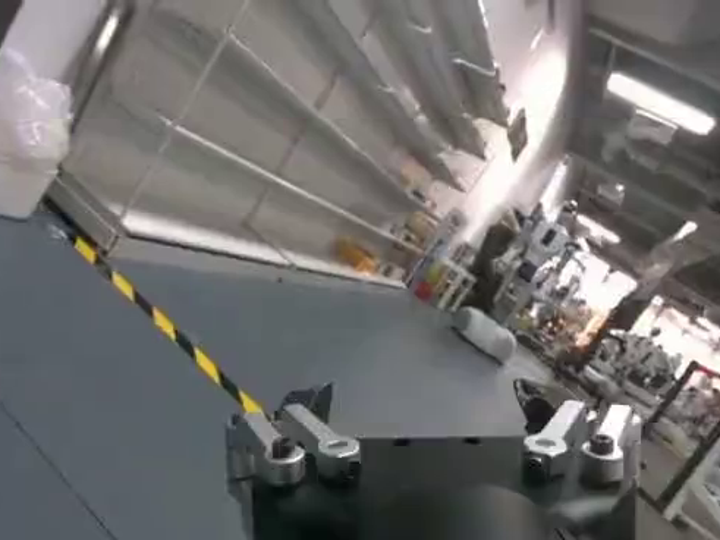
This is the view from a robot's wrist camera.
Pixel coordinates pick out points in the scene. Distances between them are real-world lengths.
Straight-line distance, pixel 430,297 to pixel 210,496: 421.3 cm.
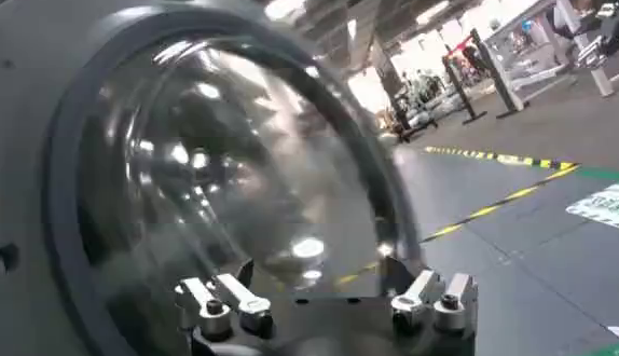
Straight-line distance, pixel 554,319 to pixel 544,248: 34.7 cm.
